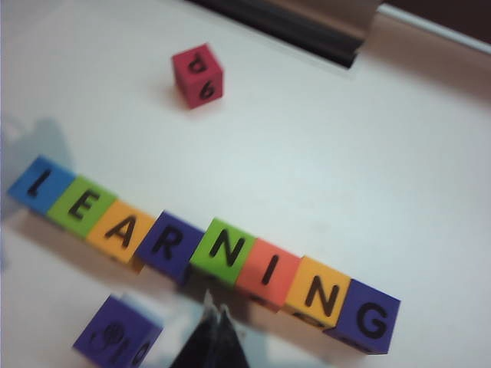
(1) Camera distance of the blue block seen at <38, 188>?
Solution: about 36.9 centimetres
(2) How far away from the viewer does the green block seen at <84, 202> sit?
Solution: about 36.4 centimetres
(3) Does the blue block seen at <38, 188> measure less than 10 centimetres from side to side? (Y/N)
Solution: Y
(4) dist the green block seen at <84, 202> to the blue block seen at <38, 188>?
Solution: about 5.3 centimetres
